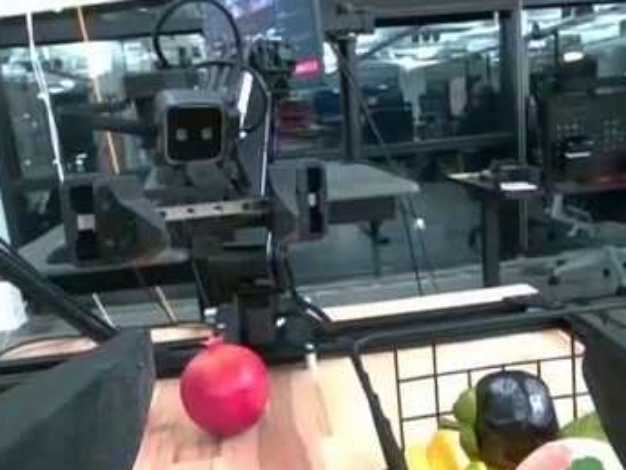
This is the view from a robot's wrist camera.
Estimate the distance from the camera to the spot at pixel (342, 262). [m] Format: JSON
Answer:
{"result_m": 3.66}
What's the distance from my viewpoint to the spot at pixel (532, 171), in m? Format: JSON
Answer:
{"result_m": 2.39}
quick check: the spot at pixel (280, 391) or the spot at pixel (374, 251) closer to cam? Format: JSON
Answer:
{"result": "spot at pixel (280, 391)"}
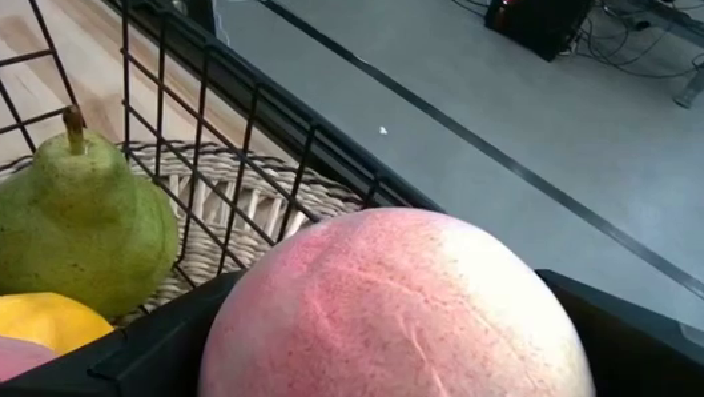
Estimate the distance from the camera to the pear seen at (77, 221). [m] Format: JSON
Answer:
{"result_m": 0.16}
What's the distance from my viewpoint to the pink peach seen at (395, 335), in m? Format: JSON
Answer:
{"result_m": 0.06}
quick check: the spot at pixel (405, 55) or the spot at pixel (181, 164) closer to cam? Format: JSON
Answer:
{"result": "spot at pixel (181, 164)"}
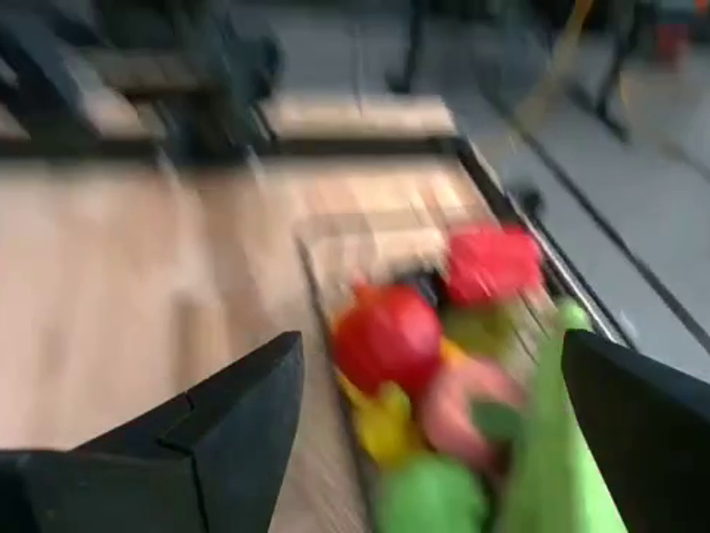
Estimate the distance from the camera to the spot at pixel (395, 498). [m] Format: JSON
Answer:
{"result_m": 0.28}
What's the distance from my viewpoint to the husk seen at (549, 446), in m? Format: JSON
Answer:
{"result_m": 0.24}
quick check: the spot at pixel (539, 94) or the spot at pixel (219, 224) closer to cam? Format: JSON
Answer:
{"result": "spot at pixel (219, 224)"}
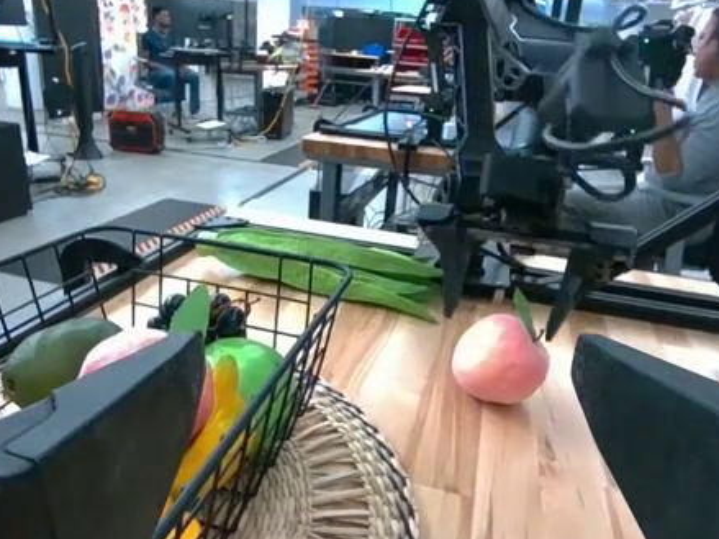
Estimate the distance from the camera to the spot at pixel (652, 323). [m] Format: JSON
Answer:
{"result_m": 0.64}
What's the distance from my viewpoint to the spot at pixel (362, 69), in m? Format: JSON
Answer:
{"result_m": 5.06}
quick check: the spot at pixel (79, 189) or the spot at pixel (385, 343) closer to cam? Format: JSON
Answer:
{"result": "spot at pixel (385, 343)"}
